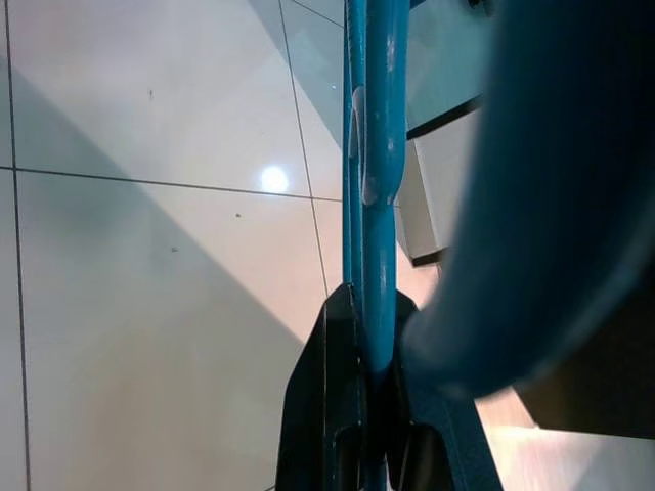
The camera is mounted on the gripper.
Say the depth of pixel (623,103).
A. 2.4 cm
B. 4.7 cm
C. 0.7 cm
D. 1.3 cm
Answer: B.
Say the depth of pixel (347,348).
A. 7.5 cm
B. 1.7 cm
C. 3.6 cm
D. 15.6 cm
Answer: A.
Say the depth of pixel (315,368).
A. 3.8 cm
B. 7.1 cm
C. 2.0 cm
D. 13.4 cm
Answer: B.
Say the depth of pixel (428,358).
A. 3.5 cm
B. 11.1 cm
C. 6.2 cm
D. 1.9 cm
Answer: C.
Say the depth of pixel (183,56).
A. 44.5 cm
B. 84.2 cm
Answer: B.
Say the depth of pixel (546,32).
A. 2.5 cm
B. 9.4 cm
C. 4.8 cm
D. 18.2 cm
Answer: C.
